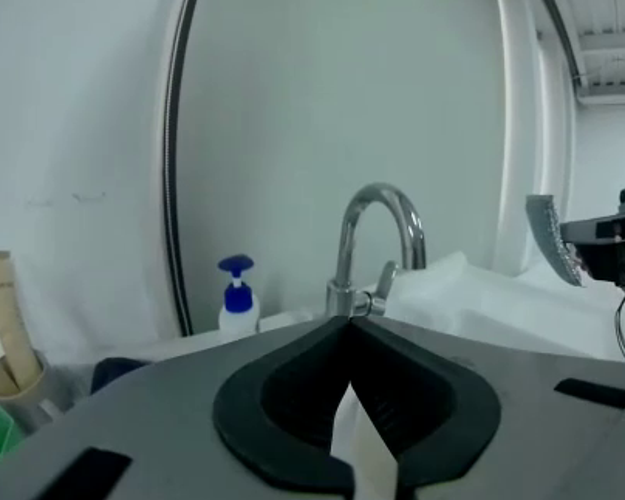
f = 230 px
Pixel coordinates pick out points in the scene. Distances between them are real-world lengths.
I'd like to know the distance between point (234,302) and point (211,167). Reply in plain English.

26.4 cm or so.

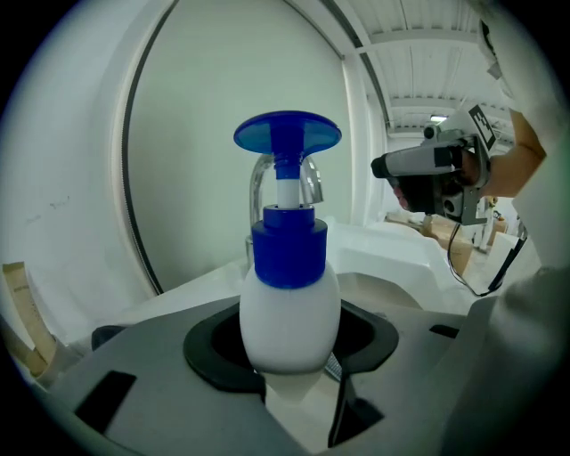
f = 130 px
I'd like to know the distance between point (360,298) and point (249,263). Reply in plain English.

30.0 cm or so.

